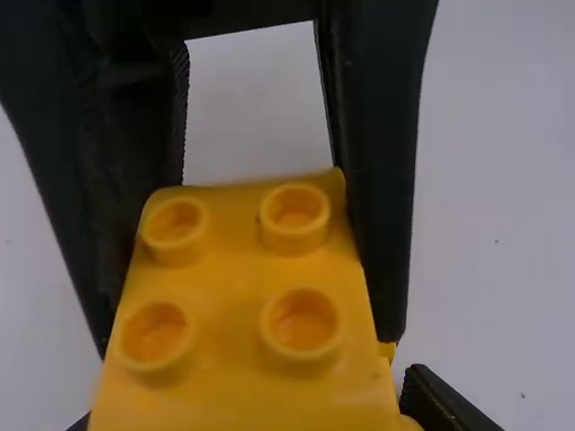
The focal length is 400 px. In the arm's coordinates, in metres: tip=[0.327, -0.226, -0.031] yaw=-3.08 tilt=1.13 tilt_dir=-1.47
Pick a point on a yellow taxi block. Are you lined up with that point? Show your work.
Yellow taxi block: at (246, 379)
Spot straight below the gripper: (279, 392)
Error right in the picture: about -0.001 m
Error up in the picture: about -0.015 m, ignoring height (the point only appears above the landing spot because of the viewpoint)
Picture right, in the arm's axes = (cos(yaw), sin(yaw)) = (cos(-3.08), sin(-3.08)) = (-0.998, -0.062)
Picture up, in the arm's axes = (-sin(yaw), cos(yaw)) = (0.062, -0.998)
Move = error right * picture right + error up * picture up = -0.001 * (-0.998, -0.062) + (-0.015) * (0.062, -0.998) = (0.000, 0.015) m
New position = tip + move = (0.327, -0.226) + (0.000, 0.015) = (0.327, -0.211) m
Distance to move = sqrt(0.000^2 + 0.015^2) = 0.015 m
Lined up (within 0.02 m)? 0.015 < 0.02, so yes
